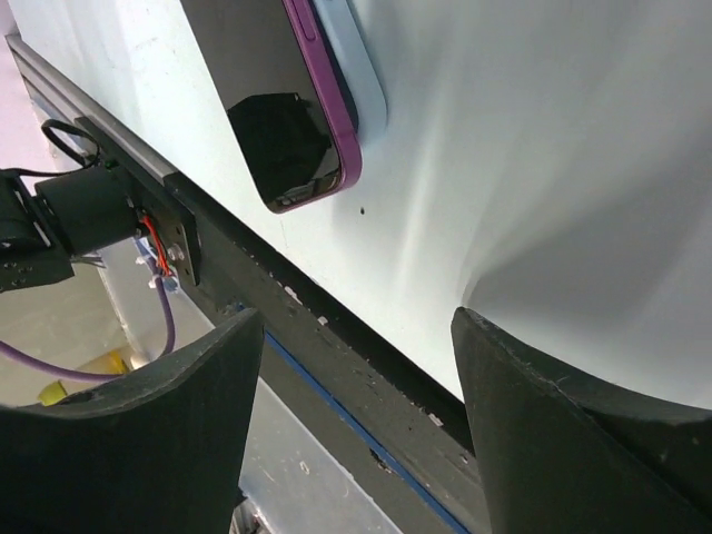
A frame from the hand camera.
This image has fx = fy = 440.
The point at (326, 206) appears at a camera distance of 19 cm.
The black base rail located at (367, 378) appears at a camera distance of 22 cm.
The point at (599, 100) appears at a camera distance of 10 cm.
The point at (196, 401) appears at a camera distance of 9 cm.
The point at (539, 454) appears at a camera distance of 8 cm.
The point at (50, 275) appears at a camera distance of 31 cm.
